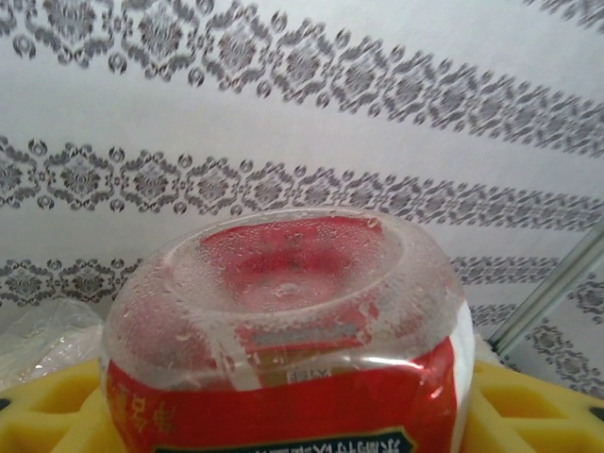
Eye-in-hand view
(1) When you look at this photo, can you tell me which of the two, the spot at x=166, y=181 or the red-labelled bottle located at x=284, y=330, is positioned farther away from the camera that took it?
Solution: The spot at x=166, y=181.
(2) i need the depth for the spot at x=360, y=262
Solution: 8.5 cm.
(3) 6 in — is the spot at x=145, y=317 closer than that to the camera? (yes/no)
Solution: Yes.
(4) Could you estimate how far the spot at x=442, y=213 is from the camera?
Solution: 51.8 cm.
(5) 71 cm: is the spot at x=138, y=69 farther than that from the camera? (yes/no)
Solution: No.
